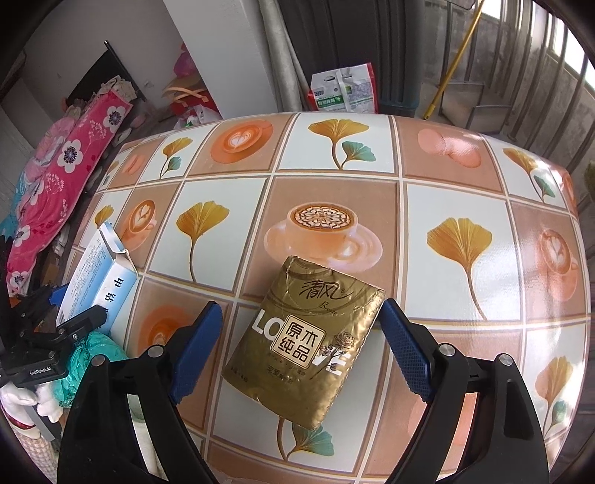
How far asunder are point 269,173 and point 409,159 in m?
0.111

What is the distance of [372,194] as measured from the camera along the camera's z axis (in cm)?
14.7

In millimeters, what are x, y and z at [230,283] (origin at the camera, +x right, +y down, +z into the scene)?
(-48, 25, 141)

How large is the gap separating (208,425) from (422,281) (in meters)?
0.160

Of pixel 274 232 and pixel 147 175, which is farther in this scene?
pixel 147 175

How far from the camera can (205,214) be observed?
170 millimetres

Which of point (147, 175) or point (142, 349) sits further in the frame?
point (147, 175)

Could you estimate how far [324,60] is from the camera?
586 mm

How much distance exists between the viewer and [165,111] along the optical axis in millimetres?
1422

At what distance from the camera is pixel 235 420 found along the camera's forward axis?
0.102m

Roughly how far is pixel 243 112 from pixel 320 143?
843 mm

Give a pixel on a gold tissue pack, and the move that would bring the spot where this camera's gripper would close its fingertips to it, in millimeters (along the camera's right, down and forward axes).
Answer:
[305, 344], offset (0, 5, -39)

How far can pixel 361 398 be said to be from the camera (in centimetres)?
9.9

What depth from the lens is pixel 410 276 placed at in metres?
0.121

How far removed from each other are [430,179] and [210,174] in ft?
0.603

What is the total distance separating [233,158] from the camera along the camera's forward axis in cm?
19.1

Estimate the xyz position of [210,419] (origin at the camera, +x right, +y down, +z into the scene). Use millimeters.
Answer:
(-59, 110, 104)

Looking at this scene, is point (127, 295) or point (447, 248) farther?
point (127, 295)
